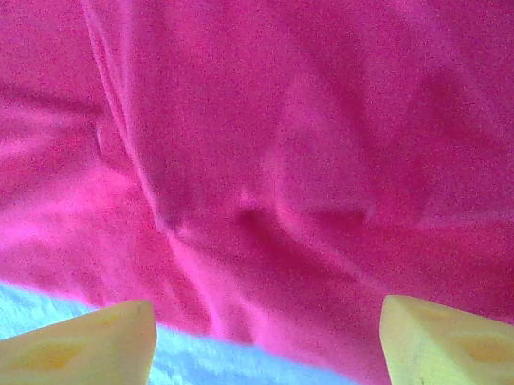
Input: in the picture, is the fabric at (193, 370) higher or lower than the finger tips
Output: lower
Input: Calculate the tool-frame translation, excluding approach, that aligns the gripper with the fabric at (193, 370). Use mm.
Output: 37 left, 101 down
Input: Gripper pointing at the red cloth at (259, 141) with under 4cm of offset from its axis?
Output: yes
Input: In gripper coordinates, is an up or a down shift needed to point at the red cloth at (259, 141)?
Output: up
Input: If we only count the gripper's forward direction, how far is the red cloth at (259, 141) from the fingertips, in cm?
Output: 6.7
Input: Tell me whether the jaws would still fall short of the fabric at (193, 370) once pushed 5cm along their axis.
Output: yes
